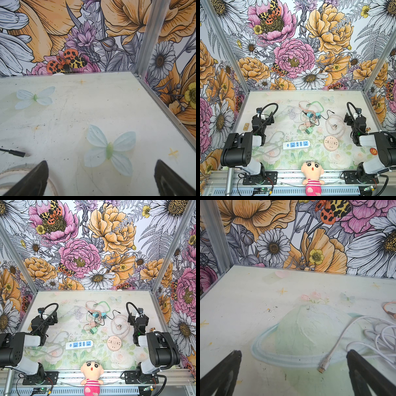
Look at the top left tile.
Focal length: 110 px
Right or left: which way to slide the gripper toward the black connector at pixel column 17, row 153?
That's left.
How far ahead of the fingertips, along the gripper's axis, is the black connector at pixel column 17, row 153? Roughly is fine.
Around 7cm forward.
